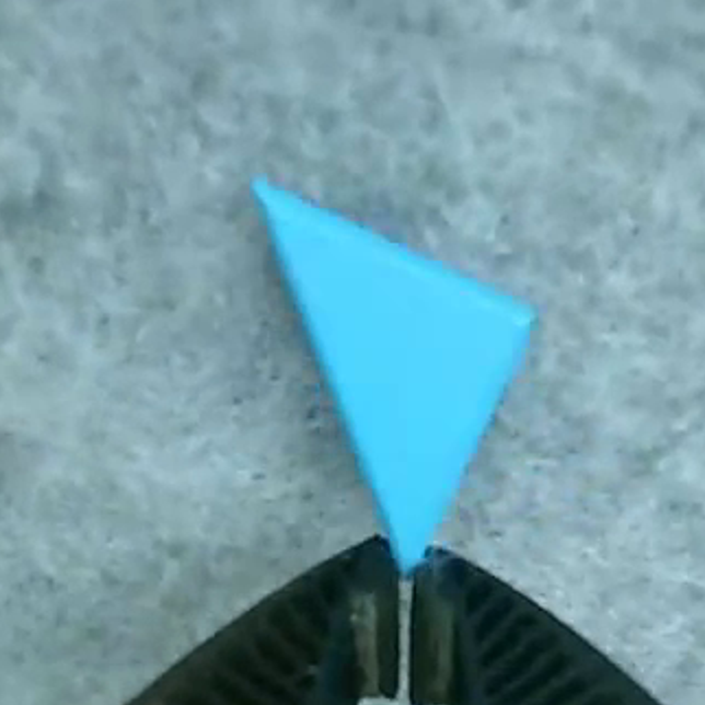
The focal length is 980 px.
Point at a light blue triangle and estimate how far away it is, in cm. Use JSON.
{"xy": [421, 344], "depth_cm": 10.8}
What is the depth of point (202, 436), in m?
0.127
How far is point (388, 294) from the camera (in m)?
0.106
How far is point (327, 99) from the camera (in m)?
0.109
